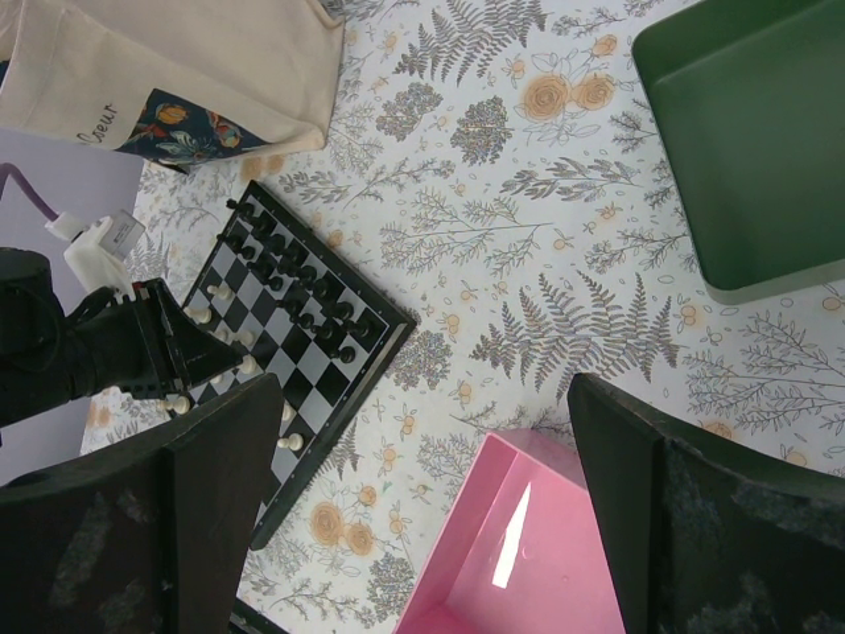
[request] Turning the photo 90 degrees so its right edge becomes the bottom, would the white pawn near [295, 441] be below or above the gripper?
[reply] Above
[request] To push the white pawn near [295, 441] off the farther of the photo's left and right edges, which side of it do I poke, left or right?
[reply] Left
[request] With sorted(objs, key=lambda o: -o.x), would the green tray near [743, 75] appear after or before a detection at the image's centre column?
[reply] Before
